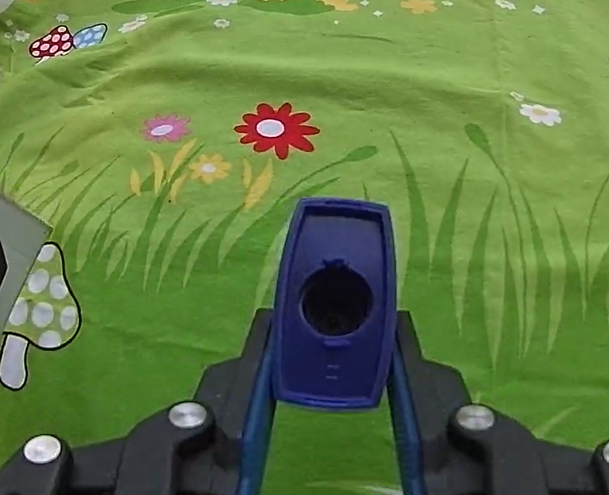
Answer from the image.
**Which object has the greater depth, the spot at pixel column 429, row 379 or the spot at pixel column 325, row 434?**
The spot at pixel column 325, row 434

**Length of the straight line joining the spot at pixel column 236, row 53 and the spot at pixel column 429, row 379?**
218 mm

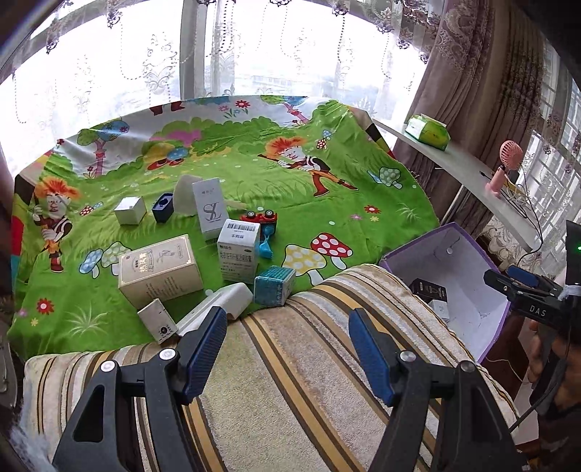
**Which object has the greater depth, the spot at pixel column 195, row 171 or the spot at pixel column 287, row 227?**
The spot at pixel column 195, row 171

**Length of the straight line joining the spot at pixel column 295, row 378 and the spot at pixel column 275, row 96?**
775 mm

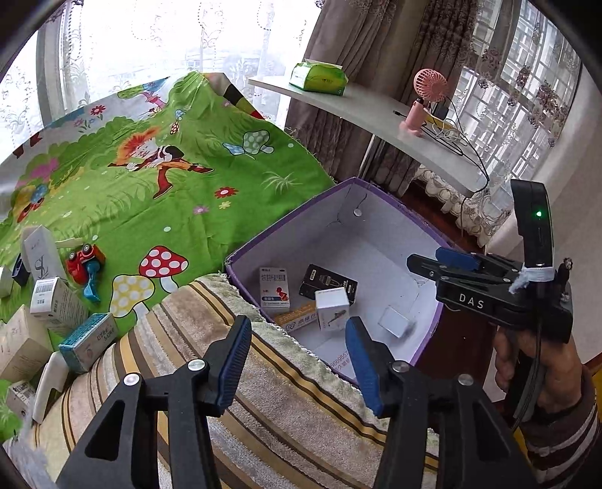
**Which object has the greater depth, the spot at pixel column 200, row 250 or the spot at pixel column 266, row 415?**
The spot at pixel column 200, row 250

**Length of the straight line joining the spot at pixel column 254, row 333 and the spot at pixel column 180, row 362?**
59 mm

